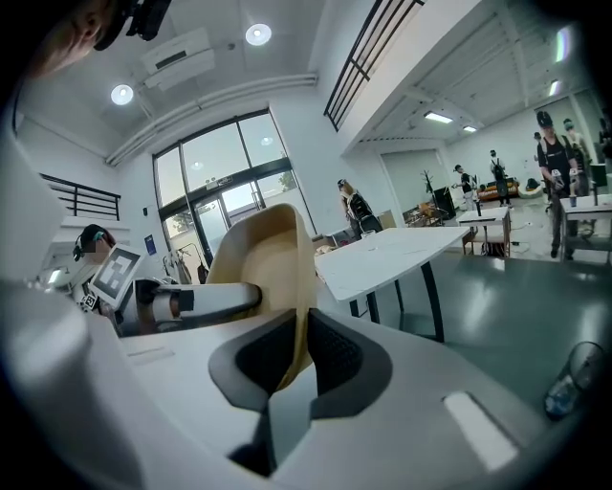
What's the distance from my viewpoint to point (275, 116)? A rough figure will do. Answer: The depth of point (275, 116) is 296 centimetres.
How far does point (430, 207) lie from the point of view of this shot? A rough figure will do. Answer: By my estimate, point (430, 207) is 313 centimetres from the camera.
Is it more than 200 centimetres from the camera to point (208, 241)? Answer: Yes
